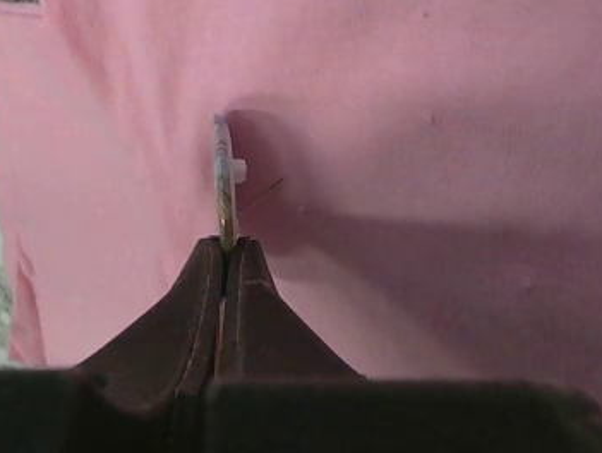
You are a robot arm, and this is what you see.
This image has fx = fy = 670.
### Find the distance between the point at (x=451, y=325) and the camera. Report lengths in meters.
0.14 m

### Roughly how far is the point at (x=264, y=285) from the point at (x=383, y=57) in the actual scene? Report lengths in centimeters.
5 cm

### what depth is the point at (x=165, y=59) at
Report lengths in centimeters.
17 cm

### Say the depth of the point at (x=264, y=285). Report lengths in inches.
5 in

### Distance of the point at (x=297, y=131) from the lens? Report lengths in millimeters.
147 mm

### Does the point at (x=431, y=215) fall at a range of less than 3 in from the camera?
no

